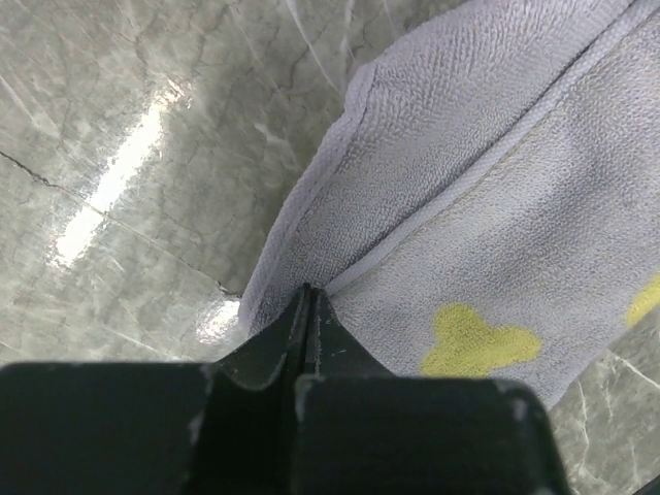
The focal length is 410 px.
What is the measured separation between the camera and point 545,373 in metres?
0.165

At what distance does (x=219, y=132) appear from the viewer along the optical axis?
12.3cm

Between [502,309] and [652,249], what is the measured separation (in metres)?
0.054

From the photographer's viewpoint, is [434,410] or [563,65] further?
[563,65]

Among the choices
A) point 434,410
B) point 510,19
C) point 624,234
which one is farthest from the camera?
point 624,234

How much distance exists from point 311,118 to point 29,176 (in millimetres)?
86

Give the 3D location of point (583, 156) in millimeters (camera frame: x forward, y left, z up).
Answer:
(130, -83, 30)

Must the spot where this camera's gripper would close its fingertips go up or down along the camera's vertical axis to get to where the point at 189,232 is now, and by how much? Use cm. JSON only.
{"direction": "up", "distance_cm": 2.4}

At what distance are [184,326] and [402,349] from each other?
0.084 m

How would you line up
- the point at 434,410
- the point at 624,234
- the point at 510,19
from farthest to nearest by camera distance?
the point at 624,234, the point at 510,19, the point at 434,410

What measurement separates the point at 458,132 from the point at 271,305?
0.283 feet

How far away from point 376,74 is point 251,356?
0.288 ft

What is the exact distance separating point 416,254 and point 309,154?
0.052 meters

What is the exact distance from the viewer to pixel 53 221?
0.124m

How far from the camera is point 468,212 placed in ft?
0.456

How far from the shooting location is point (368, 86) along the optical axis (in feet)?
0.395

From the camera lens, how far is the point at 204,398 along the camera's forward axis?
0.036 metres

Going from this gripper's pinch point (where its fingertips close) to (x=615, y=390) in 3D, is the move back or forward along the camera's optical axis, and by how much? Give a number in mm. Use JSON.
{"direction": "forward", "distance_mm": 68}

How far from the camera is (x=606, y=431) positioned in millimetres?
233

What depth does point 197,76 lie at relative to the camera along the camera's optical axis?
0.380ft

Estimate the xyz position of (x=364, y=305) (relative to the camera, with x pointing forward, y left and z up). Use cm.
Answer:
(15.1, -1.3, -2.1)

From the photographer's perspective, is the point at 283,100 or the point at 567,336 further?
the point at 567,336

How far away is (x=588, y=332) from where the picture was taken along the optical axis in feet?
0.504

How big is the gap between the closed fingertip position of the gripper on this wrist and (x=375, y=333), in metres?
0.029

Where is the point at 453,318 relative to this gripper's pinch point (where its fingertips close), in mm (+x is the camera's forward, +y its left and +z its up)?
(7, -54, -9)

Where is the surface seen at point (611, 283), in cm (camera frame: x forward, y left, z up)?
(14.4, -10.2, -1.2)

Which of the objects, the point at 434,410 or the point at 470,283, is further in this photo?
the point at 470,283
